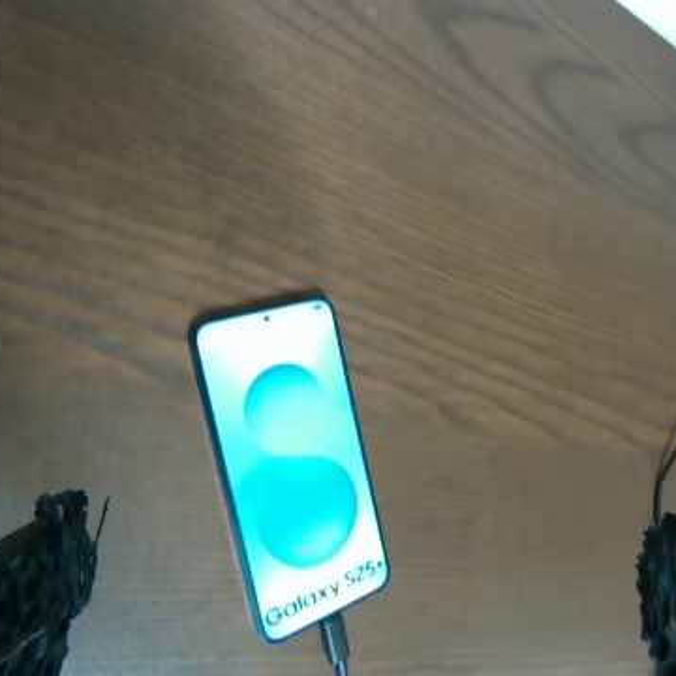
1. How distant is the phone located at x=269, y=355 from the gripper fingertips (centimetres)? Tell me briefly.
I'd put it at 20.5 centimetres.
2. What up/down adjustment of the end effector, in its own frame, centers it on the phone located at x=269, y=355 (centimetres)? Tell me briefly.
Move the gripper 6.4 centimetres down.
